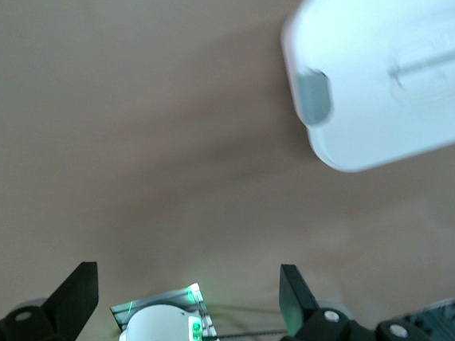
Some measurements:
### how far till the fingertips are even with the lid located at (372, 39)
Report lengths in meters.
Roughly 0.206 m

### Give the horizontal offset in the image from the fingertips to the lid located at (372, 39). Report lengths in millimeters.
198 mm to the right

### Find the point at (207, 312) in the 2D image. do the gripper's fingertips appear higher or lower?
Higher

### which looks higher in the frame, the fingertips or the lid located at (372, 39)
The lid located at (372, 39)

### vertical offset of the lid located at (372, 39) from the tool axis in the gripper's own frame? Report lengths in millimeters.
177 mm up

